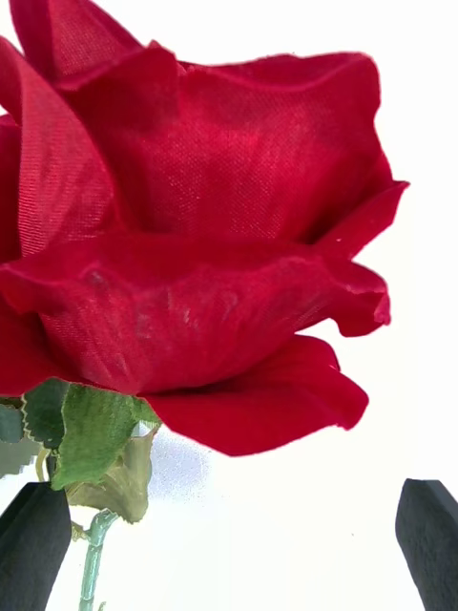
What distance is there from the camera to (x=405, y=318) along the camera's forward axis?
104mm

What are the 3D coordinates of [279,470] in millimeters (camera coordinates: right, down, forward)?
(19, 56, 127)

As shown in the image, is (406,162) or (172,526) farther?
(172,526)

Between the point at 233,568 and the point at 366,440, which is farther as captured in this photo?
the point at 233,568

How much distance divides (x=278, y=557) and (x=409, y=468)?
6.2 cm

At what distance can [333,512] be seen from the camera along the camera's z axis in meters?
0.131

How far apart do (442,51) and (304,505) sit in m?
0.137

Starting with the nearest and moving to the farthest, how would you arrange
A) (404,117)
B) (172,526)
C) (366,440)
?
(404,117) → (366,440) → (172,526)

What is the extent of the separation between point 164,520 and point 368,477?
77 mm

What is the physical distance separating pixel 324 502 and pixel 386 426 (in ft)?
0.122

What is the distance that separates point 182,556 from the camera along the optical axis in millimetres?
147

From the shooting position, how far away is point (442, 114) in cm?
8.7

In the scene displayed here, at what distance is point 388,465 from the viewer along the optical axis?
12.1 centimetres

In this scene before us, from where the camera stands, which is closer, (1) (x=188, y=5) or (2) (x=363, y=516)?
(1) (x=188, y=5)

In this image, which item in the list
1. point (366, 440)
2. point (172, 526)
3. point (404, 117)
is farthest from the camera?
point (172, 526)

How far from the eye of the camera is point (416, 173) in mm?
91

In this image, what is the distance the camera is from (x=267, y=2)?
86 millimetres

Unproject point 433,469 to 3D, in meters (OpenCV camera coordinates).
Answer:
(0.068, 0.052, 0.120)

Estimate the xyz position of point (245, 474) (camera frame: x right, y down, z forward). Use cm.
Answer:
(0.7, 5.8, 12.9)

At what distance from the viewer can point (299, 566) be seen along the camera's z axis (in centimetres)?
14.2

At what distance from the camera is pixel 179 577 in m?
0.152

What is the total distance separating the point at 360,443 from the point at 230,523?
58mm
